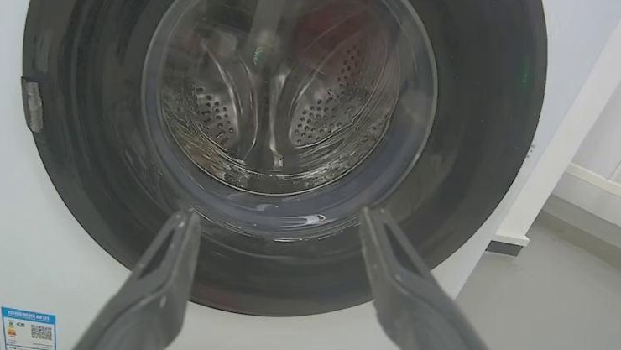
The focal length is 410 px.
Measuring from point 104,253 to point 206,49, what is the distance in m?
0.273

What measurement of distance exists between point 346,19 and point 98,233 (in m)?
0.349

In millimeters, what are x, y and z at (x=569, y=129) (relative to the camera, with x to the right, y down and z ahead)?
(729, -127, 1188)

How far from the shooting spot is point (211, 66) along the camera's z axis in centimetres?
44.8

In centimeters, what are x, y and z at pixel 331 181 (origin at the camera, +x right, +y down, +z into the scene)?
(2.7, 0.9, 53.8)

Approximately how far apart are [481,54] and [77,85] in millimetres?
381

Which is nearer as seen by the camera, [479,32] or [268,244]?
[479,32]

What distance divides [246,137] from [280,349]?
322 millimetres

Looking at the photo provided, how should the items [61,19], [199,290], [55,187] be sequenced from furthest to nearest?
[199,290] > [55,187] > [61,19]

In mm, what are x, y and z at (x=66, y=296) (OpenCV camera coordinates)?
(-315, 157, 505)

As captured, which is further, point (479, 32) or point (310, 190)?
point (310, 190)

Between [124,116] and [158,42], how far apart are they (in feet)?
0.271

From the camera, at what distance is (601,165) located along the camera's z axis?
172.9cm

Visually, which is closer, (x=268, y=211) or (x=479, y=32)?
(x=479, y=32)

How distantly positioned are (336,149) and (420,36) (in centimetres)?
16.8

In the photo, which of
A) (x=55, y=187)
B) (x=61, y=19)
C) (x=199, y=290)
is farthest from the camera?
(x=199, y=290)

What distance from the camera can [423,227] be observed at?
0.480 metres

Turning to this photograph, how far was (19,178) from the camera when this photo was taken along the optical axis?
1.407ft

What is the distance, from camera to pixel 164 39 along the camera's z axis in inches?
16.04

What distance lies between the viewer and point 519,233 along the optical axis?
53.17 inches

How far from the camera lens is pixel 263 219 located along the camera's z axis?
1.672ft

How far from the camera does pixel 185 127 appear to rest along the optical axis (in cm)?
47.4

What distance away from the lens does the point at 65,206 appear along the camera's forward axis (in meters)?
0.419
